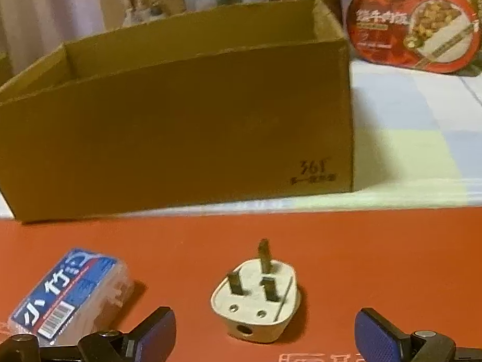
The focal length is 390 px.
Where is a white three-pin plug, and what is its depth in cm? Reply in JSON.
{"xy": [257, 299], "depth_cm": 22.1}
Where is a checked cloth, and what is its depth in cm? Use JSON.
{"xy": [449, 131], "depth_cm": 37.7}
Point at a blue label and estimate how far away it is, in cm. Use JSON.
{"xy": [74, 296], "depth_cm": 22.3}
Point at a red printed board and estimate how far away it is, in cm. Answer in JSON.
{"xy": [449, 267], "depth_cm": 24.3}
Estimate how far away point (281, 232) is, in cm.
29.4
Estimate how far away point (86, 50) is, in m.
0.43
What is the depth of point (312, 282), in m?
0.25
